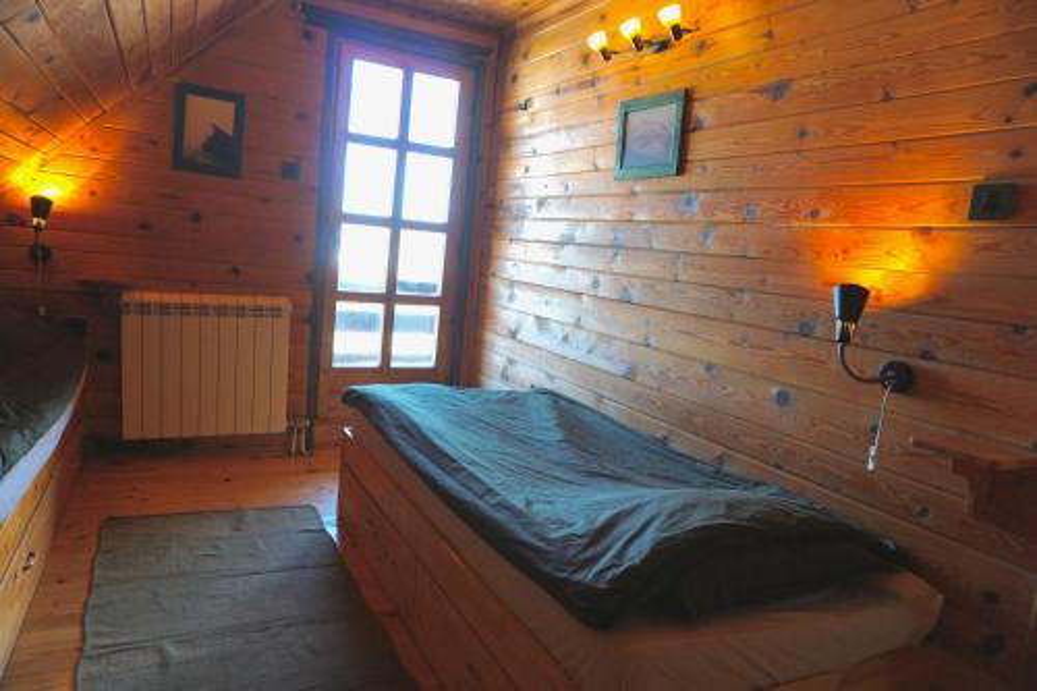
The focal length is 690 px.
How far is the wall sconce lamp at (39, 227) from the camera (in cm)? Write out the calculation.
Edges: (41, 194), (41, 266)
Actual size ~ 31.0 cm
Size in pixels = 266 - 194 = 72 px
Depth = focal length * actual size / size in pixels = 690 * 31.0 / 72 = 297.1 cm
